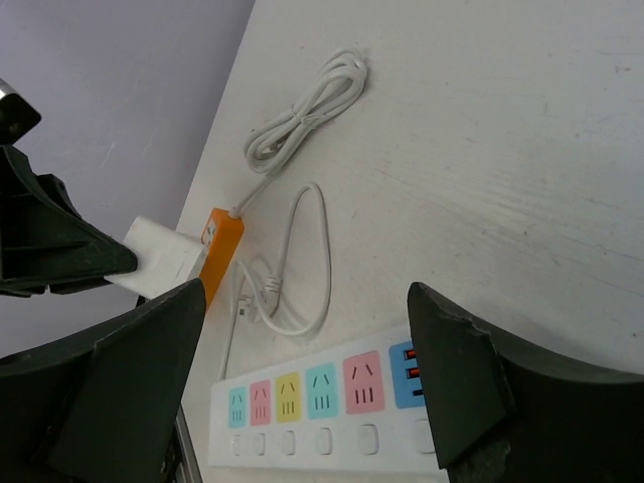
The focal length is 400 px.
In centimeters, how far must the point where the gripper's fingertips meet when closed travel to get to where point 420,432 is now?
10.9

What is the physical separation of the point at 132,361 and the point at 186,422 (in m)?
0.49

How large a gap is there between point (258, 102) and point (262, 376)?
394mm

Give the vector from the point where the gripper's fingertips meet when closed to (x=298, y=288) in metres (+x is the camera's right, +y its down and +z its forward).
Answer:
(-0.016, 0.022, 0.226)

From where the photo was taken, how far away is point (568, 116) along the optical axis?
205 mm

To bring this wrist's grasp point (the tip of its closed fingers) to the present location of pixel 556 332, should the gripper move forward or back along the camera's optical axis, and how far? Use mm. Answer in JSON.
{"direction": "forward", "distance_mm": 38}

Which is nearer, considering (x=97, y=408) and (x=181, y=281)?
(x=97, y=408)

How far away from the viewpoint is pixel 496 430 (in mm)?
76

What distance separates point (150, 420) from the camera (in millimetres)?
105

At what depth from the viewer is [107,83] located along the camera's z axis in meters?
0.66

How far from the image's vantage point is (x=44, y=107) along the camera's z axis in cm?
63.1

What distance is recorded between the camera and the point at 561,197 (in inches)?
7.84

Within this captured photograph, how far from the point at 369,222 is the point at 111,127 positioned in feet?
1.92

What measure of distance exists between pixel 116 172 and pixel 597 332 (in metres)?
0.76

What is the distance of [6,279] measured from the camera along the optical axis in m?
0.26

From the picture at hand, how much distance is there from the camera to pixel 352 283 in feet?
1.03

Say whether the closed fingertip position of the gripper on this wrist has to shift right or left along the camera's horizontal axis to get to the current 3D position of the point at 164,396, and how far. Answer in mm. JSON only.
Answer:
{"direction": "left", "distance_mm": 40}

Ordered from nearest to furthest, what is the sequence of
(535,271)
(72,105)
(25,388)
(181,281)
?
(25,388), (535,271), (181,281), (72,105)

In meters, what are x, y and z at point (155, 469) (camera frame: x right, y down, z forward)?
(-0.046, 0.062, 0.108)

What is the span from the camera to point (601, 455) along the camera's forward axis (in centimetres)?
5.3

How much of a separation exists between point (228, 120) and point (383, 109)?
39.1 centimetres

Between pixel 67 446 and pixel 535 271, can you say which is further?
pixel 535 271

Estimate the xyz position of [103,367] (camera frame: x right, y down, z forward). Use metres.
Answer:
(-0.046, 0.025, 0.082)

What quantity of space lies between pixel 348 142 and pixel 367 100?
0.04m

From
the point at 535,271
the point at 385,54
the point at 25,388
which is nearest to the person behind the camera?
the point at 25,388

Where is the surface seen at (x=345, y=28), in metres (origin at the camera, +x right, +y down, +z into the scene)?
(0.024, -0.228, 0.408)
